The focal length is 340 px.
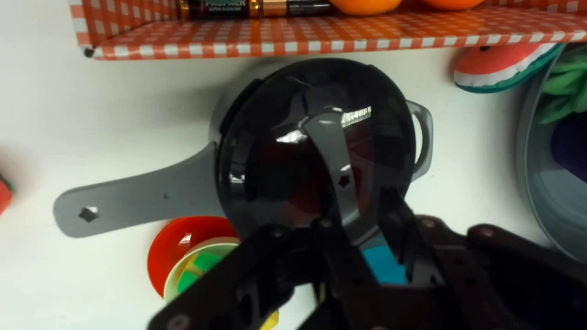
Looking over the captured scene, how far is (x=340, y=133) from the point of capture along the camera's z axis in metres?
0.158

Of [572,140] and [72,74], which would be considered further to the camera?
[572,140]

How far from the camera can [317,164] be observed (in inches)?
6.34

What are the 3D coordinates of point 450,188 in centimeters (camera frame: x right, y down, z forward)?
(13.5, 1.9, 29.2)

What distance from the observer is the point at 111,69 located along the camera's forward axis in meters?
0.232

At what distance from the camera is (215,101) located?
0.246 meters

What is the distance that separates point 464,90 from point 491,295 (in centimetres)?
21.0

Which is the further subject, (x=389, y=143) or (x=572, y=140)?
(x=572, y=140)

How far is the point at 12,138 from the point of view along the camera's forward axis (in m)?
0.239

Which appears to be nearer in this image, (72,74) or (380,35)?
(380,35)

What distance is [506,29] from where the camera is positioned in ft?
0.533

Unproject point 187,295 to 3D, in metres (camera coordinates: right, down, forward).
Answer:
(-0.029, 0.035, 0.090)

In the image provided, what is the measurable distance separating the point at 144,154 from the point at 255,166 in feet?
0.438

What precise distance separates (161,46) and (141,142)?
0.122 metres

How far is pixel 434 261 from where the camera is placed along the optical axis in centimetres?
10.2

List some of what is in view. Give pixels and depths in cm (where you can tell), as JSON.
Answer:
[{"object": "grey grip", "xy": [337, 161], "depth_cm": 16.1}, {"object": "lid", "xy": [274, 173], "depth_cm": 16.0}, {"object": "box", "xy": [298, 47], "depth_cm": 15.1}, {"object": "black pot", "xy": [197, 185]}]

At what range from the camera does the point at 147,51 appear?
0.476 ft

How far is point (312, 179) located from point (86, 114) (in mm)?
179
